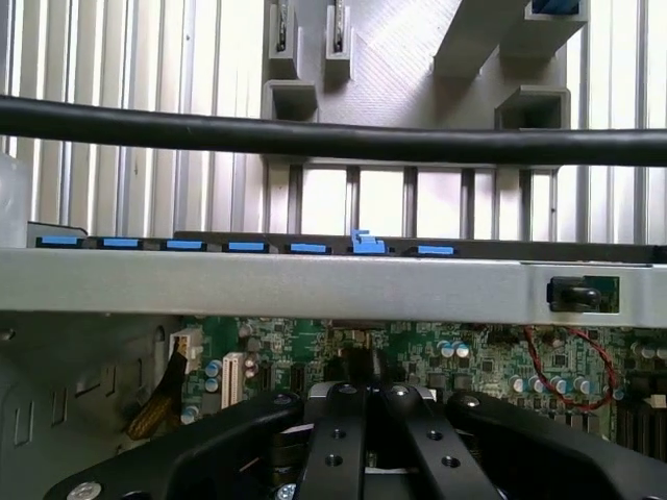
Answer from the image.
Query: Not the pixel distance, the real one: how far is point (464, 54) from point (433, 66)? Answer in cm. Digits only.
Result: 2.8
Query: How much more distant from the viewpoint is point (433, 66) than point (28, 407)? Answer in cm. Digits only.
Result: 13.7
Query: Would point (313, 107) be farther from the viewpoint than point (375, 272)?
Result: Yes.
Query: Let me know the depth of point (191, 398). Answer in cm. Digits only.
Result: 26.1
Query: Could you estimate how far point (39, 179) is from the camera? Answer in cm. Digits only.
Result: 28.8
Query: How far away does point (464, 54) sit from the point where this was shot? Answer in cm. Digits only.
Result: 25.6
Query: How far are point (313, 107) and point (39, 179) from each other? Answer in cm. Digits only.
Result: 20.2
